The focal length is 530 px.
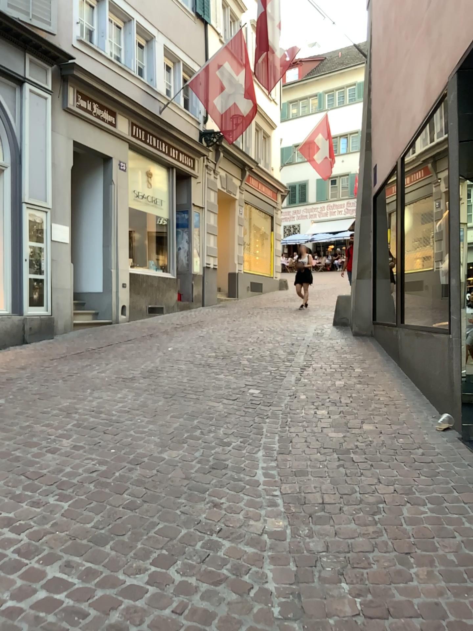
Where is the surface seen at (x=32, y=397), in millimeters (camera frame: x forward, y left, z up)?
(4258, 1645, -713)

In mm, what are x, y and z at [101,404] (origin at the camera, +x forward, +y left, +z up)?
(4137, 1057, -751)

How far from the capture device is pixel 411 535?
233cm

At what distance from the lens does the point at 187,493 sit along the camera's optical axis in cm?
271

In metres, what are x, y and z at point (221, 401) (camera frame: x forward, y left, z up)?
(4.39, 0.11, -0.78)

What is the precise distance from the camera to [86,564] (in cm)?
205

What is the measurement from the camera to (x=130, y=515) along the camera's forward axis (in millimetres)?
2451

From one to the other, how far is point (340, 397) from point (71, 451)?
2.32 meters

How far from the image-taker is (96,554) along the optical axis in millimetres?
2117

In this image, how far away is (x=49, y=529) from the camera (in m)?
2.28

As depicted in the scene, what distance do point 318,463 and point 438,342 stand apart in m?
1.64

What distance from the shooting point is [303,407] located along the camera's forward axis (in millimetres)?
4281

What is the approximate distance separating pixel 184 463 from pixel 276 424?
3.21ft

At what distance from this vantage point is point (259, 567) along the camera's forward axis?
2.11 m

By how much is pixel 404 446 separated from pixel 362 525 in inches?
42.0

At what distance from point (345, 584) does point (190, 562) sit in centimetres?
61

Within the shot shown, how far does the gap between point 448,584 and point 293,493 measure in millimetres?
915

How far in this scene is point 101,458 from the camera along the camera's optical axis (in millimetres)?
3084
